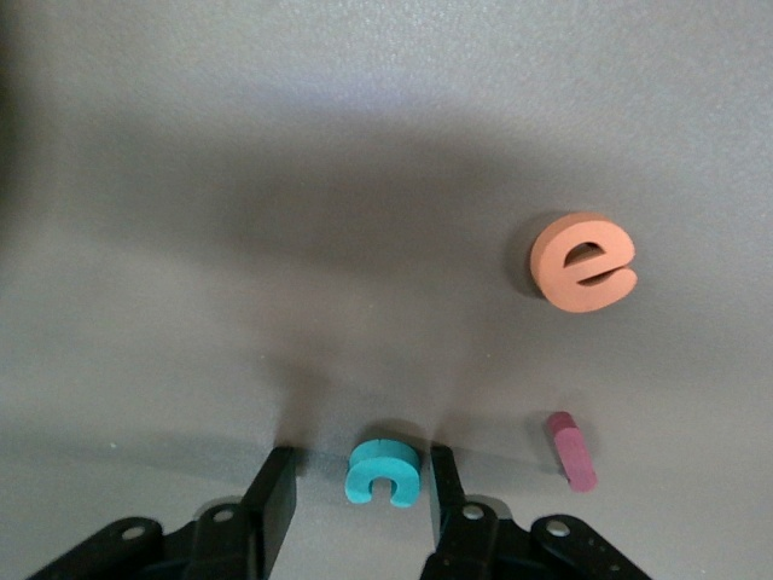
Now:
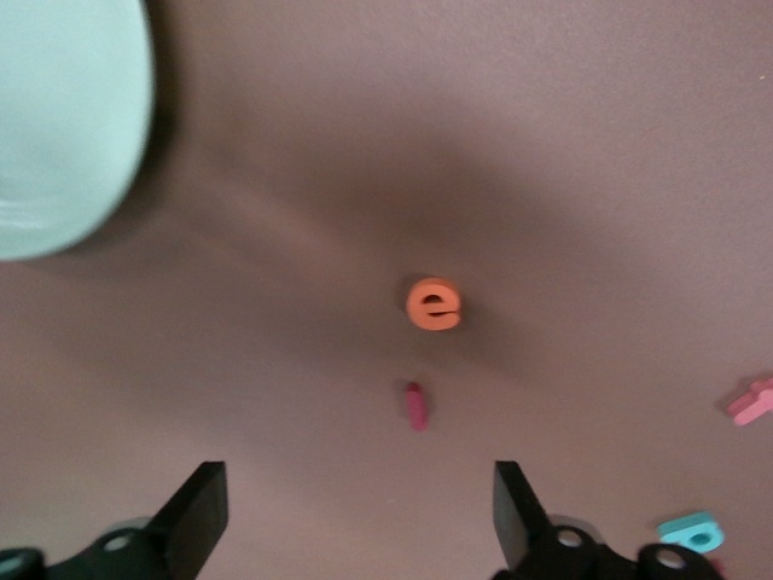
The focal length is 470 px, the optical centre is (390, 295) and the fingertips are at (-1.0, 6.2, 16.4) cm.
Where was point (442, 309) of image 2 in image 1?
[603, 268]
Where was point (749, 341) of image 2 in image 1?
out of view
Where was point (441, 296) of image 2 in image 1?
[599, 242]
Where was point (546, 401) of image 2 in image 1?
out of view
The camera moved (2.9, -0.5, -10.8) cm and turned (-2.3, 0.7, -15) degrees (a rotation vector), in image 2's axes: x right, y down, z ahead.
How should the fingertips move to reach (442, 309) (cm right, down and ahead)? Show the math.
Same point in image 1: (603, 268)
Lens distortion: small
Without the rotation = (603, 268) rotated by (2.3, -0.7, 15) degrees = (599, 305)
Shift in x = 599 − 442 = 157 px
Pixels from centre = 599 − 390 = 209 px
Depth = (focal length × move right − pixels from centre × move ahead) ÷ shift = (470 × 2.9 − 209 × (-10.8)) ÷ 157 = (1363 − (-2257.2)) ÷ 157 = 3620.2 ÷ 157 = 23.1 cm
Right of the camera = (x − centre x) × depth ÷ focal length = (442 − 390) × 23.1 ÷ 470 = 2.6 cm
Down from the camera = (y − centre y) × depth ÷ focal length = (309 − 295) × 23.1 ÷ 470 = 0.7 cm
Offset = (right, down, depth) − fingertips = (2.6, 0.7, 23.1) − (-1.0, 6.2, 16.4) = (3.6, -5.5, 6.7) cm
Between the fingers? no
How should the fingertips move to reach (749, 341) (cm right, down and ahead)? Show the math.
Same point in image 1: out of view, so can't triangulate
Depth by eye ≈ 22.6 cm
Right of the camera ≈ 17.5 cm
Down from the camera ≈ 2.2 cm
Offset = (right, down, depth) − fingertips = (17.5, 2.2, 22.6) − (-1.0, 6.2, 16.4) = (18.5, -4.0, 6.2) cm
Between the fingers? no
